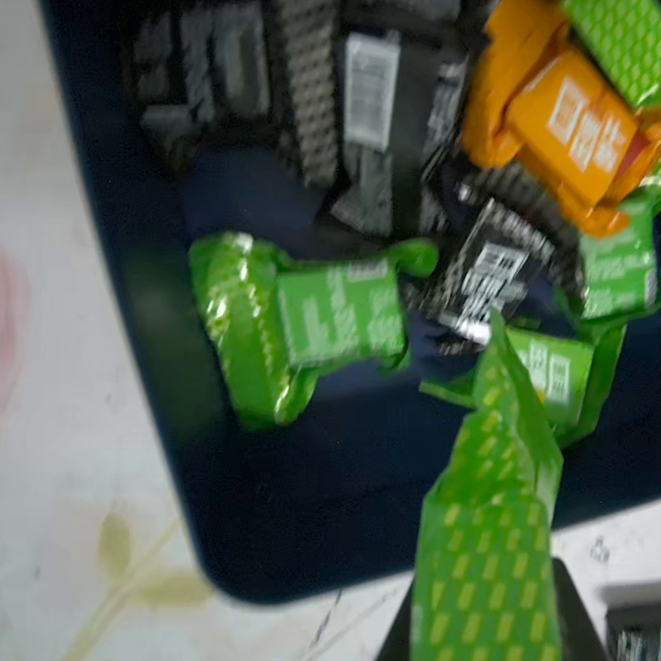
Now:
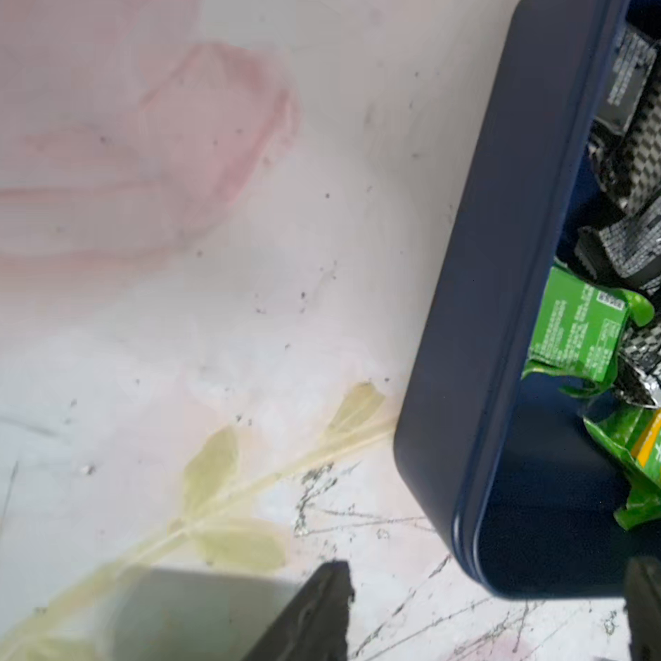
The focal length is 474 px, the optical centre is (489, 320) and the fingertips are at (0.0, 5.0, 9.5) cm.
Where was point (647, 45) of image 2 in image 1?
[241, 6]
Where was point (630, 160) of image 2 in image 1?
[296, 131]
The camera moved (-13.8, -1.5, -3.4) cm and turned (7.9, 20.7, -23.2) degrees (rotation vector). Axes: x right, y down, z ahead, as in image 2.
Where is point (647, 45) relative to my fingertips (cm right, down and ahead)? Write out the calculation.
In image 1: (241, 6)
Lens distortion: small
With the camera's turn undone = (241, 6) rotated by (-7.9, -20.7, 23.2) degrees = (182, -81)
Disparity in x = 182 - 647 = -465 px
Pixels from centre = 182 - 489 = -307 px
Depth = (focal length · move right - pixels from centre · move ahead) / disparity = (474 · (-13.8) - (-307) · (-3.4)) / (-465) = (-6541.2 - 1043.8) / (-465) = -7585 / (-465) = 16.3 cm
Right of the camera ≈ 5.5 cm
Down from the camera ≈ -8.9 cm
From the fingertips = (right, down, depth) - fingertips = (5.5, -8.9, 16.3) - (0.0, 5.0, 9.5) = (5.5, -13.9, 6.8) cm
Between the fingers? no
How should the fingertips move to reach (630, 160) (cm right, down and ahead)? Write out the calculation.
In image 1: (296, 131)
Lens distortion: small
With the camera's turn undone = (296, 131) rotated by (-7.9, -20.7, 23.2) degrees = (179, 67)
Disparity in x = 179 - 630 = -451 px
Pixels from centre = 179 - 489 = -310 px
Depth = (focal length · move right - pixels from centre · move ahead) / disparity = (474 · (-13.8) - (-310) · (-3.4)) / (-451) = (-6541.2 - 1054) / (-451) = -7595.2 / (-451) = 16.8 cm
Right of the camera ≈ 5.0 cm
Down from the camera ≈ -5.3 cm
From the fingertips = (right, down, depth) - fingertips = (5.0, -5.3, 16.8) - (0.0, 5.0, 9.5) = (5.0, -10.3, 7.3) cm
Between the fingers? no
